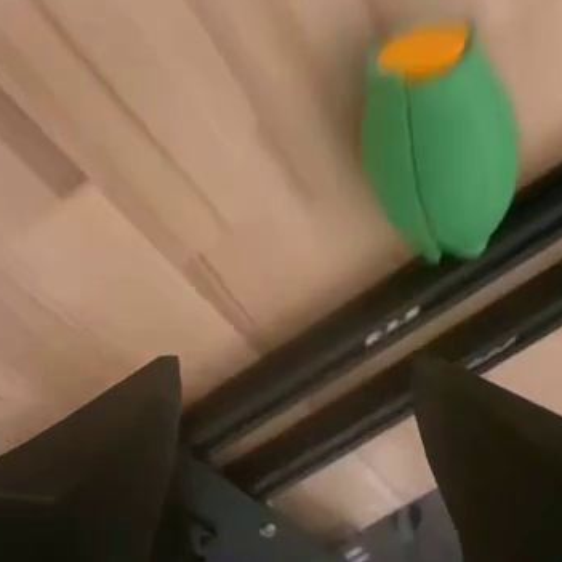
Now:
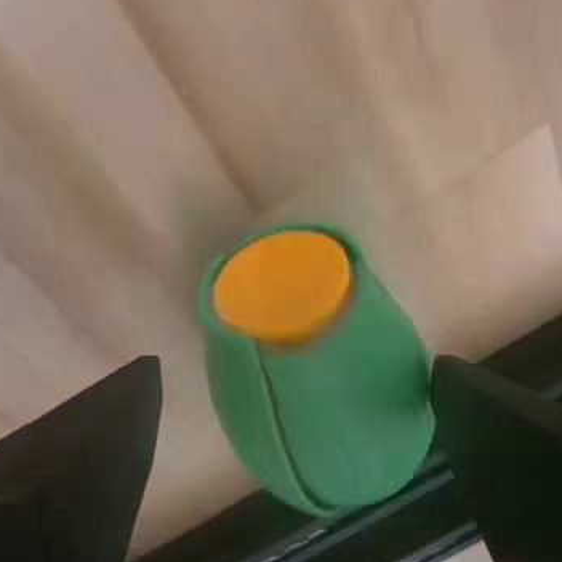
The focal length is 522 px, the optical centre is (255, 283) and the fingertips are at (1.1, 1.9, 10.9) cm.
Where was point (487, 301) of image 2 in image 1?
[542, 128]
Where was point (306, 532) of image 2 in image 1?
[405, 309]
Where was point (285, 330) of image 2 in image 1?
[426, 63]
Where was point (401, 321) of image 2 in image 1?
[497, 85]
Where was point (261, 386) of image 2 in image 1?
[403, 110]
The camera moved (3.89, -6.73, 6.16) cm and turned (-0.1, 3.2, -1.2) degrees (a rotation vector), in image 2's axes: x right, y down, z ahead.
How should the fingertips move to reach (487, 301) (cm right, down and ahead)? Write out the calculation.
In image 1: (542, 128)
Lens distortion: small
Corrected for the turn = (542, 128) rotated by (0.1, -3.2, 1.2) degrees = (508, 137)
Parallax in y = 137 - 301 = -164 px
Pixels from centre = 137 - 283 = -146 px
Depth = (focal length * move down - pixels from centre * move ahead) / parallax = (522 * (-6.73) - (-146) * 6.16) / (-164) = (-3513.06 - (-899.36)) / (-164) = -2613.7 / (-164) = 15.9 cm
Right of the camera = (x - centre x) * depth / focal length = (487 - 255) * 15.9 / 522 = 7.1 cm
Down from the camera = (y - centre y) * depth / focal length = (301 - 283) * 15.9 / 522 = 0.5 cm
From the fingertips = (right, down, depth) - fingertips = (7.1, 0.5, 15.9) - (1.1, 1.9, 10.9) = (6.0, -1.4, 5.0) cm
Is that point where the fingertips would close? no
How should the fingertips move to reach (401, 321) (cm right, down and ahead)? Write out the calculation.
In image 1: (497, 85)
Lens distortion: small
Corrected for the turn = (497, 85) rotated by (0.1, -3.2, 1.2) degrees = (467, 93)
Parallax in y = 93 - 321 = -228 px
Pixels from centre = 93 - 283 = -190 px
Depth = (focal length * move down - pixels from centre * move ahead) / parallax = (522 * (-6.73) - (-190) * 6.16) / (-228) = (-3513.06 - (-1170.4)) / (-228) = -2342.66 / (-228) = 10.3 cm
Right of the camera = (x - centre x) * depth / focal length = (401 - 255) * 10.3 / 522 = 2.9 cm
Down from the camera = (y - centre y) * depth / focal length = (321 - 283) * 10.3 / 522 = 0.7 cm
From the fingertips = (right, down, depth) - fingertips = (2.9, 0.7, 10.3) - (1.1, 1.9, 10.9) = (1.8, -1.2, -0.6) cm
Is that point where the fingertips would close? maybe
